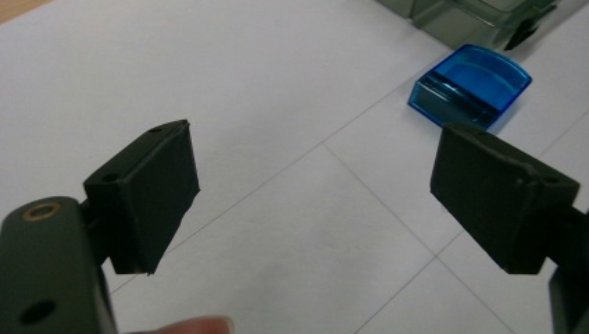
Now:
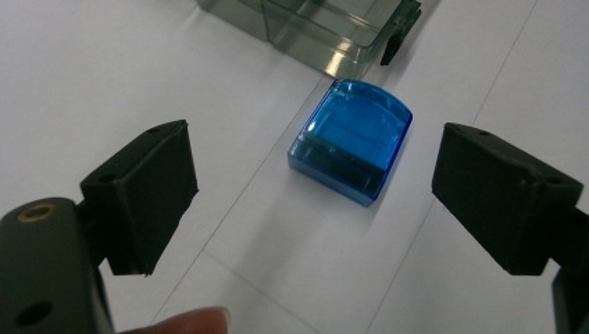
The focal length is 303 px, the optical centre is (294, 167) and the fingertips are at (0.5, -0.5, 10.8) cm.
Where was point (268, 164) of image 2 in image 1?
[389, 99]
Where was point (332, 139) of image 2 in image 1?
[456, 81]
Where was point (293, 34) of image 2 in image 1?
[441, 10]
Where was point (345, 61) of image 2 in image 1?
[479, 30]
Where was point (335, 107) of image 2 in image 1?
[462, 63]
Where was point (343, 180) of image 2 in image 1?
[460, 109]
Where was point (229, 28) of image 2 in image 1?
[377, 6]
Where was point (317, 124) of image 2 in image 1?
[444, 68]
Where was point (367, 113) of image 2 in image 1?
[485, 79]
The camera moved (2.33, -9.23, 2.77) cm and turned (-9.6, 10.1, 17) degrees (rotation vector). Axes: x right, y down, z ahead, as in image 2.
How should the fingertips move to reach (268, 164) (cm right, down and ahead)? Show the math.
Same point in image 1: (389, 99)
Lens distortion: small
Corrected for the turn = (389, 99) rotated by (9.6, -10.1, -17) degrees = (305, 29)
Disparity in y = 29 - 164 = -135 px
Pixels from centre = 29 - 167 = -138 px
Depth = (focal length × move down - pixels from centre × move ahead) / disparity = (303 × (-9.23) - (-138) × 2.77) / (-135) = (-2796.69 - (-382.26)) / (-135) = -2414.43 / (-135) = 17.9 cm
Right of the camera = (x - centre x) × depth / focal length = (268 - 294) × 17.9 / 303 = -1.5 cm
Down from the camera = (y - centre y) × depth / focal length = (164 - 167) × 17.9 / 303 = -0.2 cm
Offset = (right, down, depth) - fingertips = (-1.5, -0.2, 17.9) - (0.5, -0.5, 10.8) = (-2.0, 0.3, 7.1) cm
If I closed now, would that point be between the fingertips? no
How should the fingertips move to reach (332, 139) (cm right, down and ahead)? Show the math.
Same point in image 1: (456, 81)
Lens distortion: small
Corrected for the turn = (456, 81) rotated by (9.6, -10.1, -17) degrees = (364, -6)
Disparity in y = -6 - 139 = -145 px
Pixels from centre = -6 - 167 = -173 px
Depth = (focal length × move down - pixels from centre × move ahead) / disparity = (303 × (-9.23) - (-173) × 2.77) / (-145) = (-2796.69 - (-479.21)) / (-145) = -2317.48 / (-145) = 16.0 cm
Right of the camera = (x - centre x) × depth / focal length = (332 - 294) × 16.0 / 303 = 2.0 cm
Down from the camera = (y - centre y) × depth / focal length = (139 - 167) × 16.0 / 303 = -1.5 cm
Offset = (right, down, depth) - fingertips = (2.0, -1.5, 16.0) - (0.5, -0.5, 10.8) = (1.5, -1.0, 5.2) cm
If I closed now, would that point be between the fingertips? no
